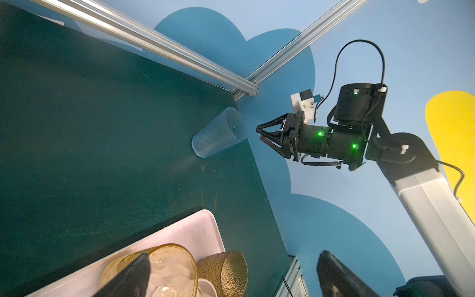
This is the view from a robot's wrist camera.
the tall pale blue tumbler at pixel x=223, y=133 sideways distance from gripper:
left 0.026 metres
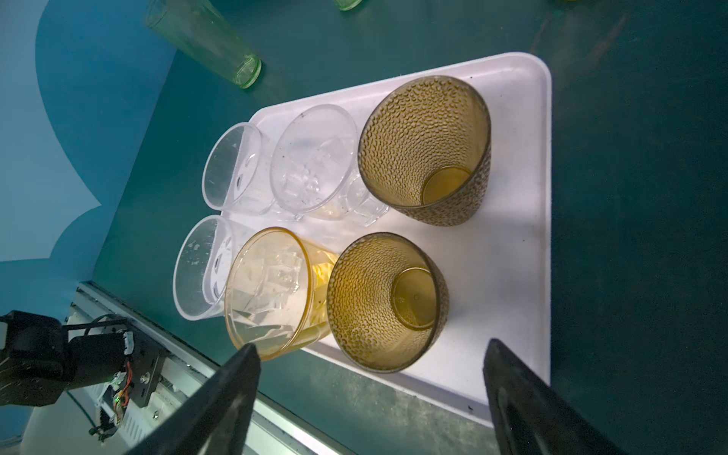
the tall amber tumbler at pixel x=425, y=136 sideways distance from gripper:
right 0.047 metres
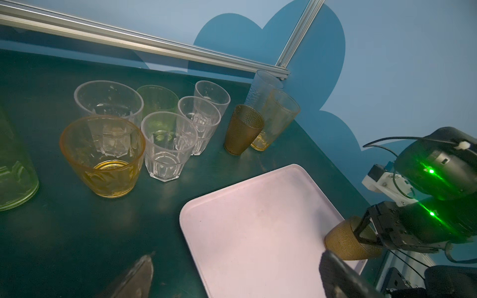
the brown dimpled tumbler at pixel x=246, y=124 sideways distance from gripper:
right 0.021 metres
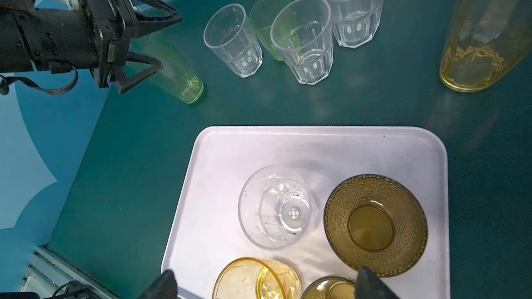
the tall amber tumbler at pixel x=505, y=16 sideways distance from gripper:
right 0.199 metres
